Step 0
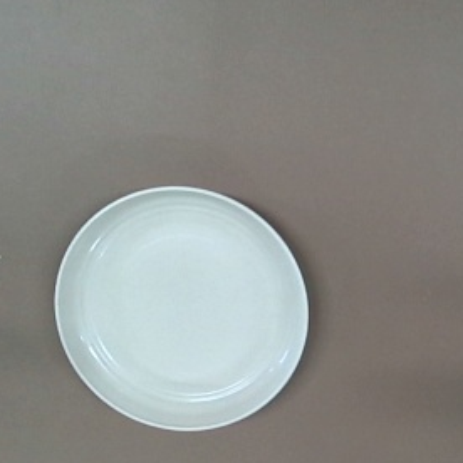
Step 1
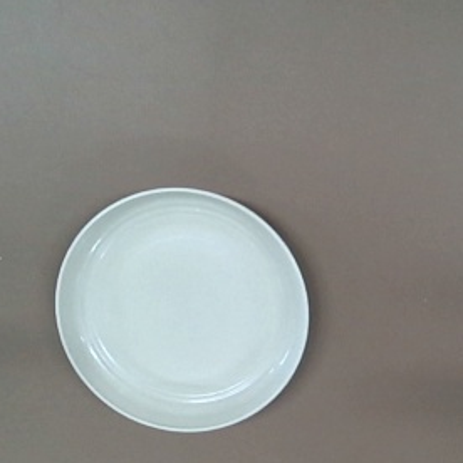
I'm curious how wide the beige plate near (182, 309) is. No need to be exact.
~20 centimeters
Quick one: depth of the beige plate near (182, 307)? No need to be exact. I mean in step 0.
~53 centimeters
